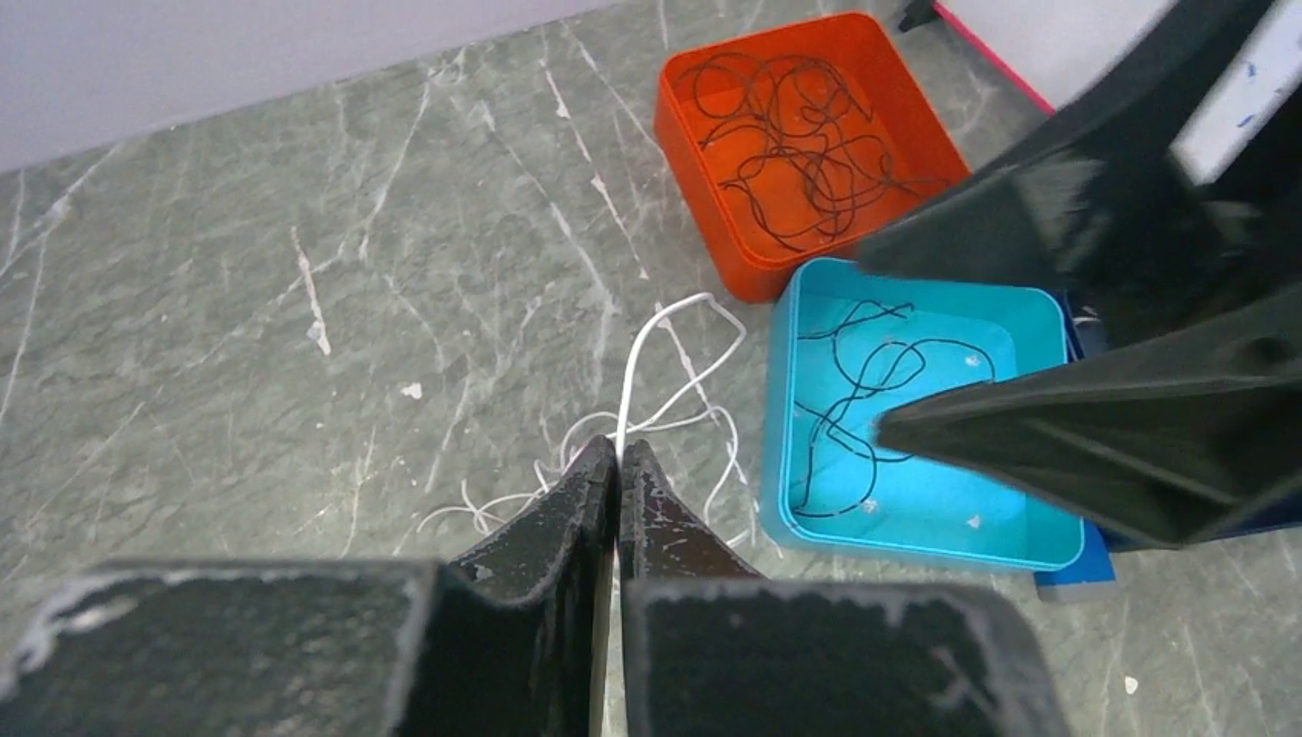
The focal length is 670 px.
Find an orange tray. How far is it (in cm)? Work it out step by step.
Position in the image: (691, 171)
Opposite edges: (685, 200), (908, 70)
Apparent span = √((908 - 685)² + (200 - 70)²) = 258 px
Physical span ≈ 20.0 cm
Depth = focal length · physical span / apparent span = 670 · 20.0 / 258 = 51.9 cm
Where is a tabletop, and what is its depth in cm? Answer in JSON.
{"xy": [232, 340], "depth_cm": 44.8}
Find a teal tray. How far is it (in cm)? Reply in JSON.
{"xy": [779, 416], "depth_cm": 41.7}
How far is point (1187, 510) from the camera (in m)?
0.163
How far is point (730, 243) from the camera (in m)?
0.450
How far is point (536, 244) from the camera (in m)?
0.490
